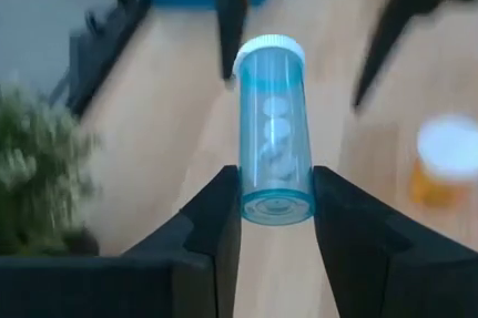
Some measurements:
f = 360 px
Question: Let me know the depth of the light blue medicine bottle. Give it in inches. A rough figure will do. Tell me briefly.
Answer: Close to 4 in.

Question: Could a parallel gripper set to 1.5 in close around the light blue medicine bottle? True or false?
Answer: True

